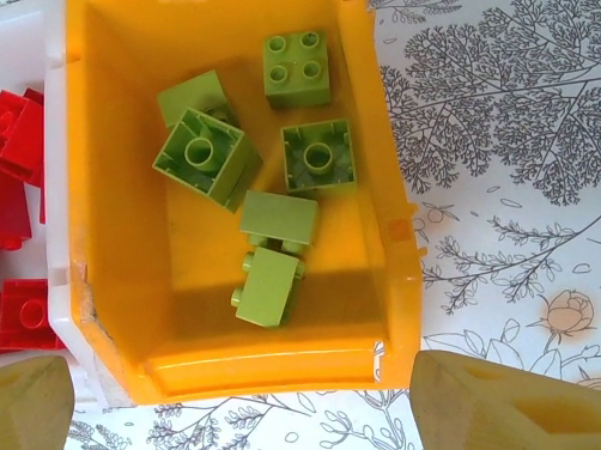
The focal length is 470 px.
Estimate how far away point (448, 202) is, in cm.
22.0
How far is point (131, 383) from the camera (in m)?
0.191
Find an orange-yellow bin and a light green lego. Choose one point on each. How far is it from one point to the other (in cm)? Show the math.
Orange-yellow bin: pixel (158, 250), depth ≈ 22.8 cm
Light green lego: pixel (297, 80), depth ≈ 22.6 cm
Difference across the image ≈ 10.6 cm
Depth difference = 22.8 - 22.6 = 0.2 cm
Distance = √(difference across the image² + depth difference²) = √(10.6² + 0.2²) = 10.6 cm
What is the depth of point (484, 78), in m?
0.227
